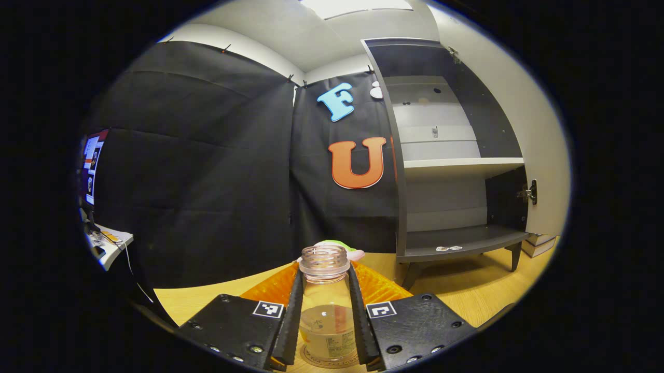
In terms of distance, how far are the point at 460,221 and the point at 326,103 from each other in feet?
3.833

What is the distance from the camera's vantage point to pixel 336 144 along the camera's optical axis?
3.205 feet

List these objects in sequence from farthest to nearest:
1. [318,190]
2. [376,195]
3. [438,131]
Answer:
[318,190]
[376,195]
[438,131]

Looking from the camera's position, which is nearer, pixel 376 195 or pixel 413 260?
pixel 413 260

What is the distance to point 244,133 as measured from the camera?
2.745 ft

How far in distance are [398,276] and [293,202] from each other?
2.523 feet

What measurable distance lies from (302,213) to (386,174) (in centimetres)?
55.5

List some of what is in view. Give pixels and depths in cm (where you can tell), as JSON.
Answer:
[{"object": "bench", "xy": [467, 290]}, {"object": "cabinet", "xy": [456, 166], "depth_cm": 26.8}, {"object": "coaster", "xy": [324, 364]}, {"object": "bottle", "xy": [324, 305]}]

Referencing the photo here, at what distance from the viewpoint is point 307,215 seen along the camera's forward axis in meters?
0.979

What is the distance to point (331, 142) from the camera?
1.006 meters

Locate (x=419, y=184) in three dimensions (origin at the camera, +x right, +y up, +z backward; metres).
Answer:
(0.328, 0.010, -0.540)

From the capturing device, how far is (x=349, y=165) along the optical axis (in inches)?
36.05

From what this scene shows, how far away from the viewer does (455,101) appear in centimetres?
51.0

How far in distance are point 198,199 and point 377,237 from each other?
37.02 inches

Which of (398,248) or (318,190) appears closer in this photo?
(398,248)

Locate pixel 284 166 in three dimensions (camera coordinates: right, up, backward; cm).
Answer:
(-28.0, 15.0, -100.4)

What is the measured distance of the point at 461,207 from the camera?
465 millimetres

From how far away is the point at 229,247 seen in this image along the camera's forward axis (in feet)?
2.366
